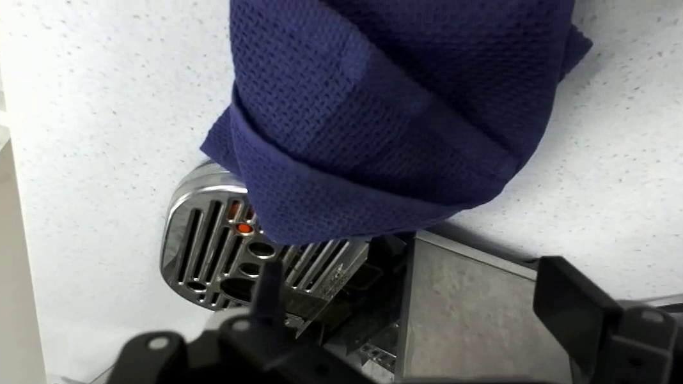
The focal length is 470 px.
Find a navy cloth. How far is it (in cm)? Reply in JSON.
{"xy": [379, 128], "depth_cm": 22.0}
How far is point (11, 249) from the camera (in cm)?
106.8
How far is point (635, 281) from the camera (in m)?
0.389
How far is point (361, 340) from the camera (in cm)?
38.9
